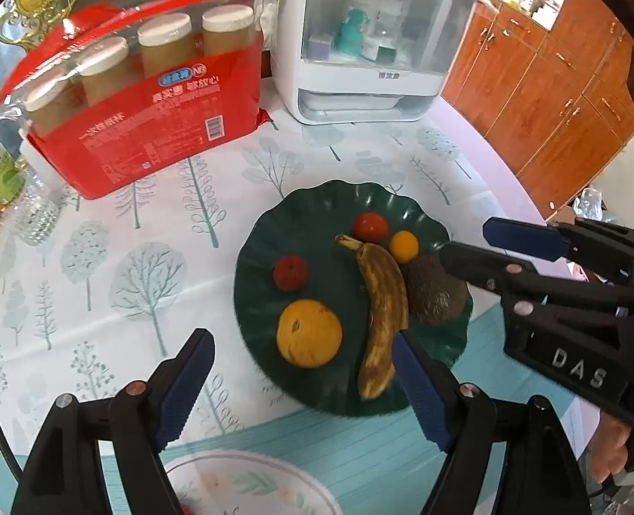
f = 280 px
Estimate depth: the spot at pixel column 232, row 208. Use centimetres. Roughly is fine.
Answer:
approximately 30 cm
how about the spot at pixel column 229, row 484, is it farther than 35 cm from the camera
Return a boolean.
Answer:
false
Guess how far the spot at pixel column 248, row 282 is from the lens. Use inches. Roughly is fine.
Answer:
approximately 10 in
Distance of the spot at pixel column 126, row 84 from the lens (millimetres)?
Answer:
approximately 181 mm
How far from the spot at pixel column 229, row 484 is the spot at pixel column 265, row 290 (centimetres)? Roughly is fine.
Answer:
approximately 19 cm
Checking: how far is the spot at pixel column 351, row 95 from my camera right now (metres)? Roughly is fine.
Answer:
approximately 0.34 m
